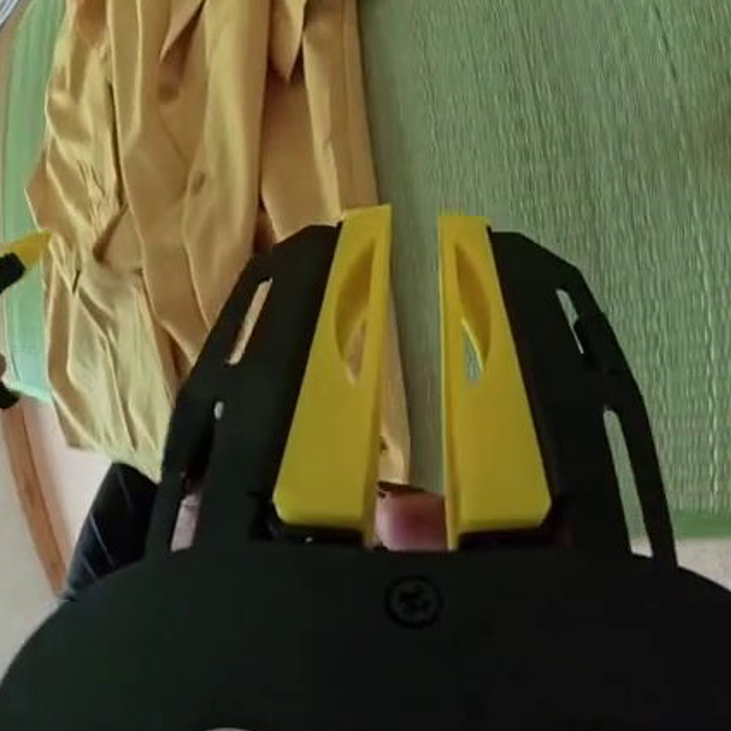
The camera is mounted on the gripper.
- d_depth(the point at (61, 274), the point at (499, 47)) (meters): 0.32
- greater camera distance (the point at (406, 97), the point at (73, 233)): point at (73, 233)
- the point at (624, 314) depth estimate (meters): 0.18
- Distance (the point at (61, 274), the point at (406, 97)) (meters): 0.47
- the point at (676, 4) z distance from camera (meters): 0.13
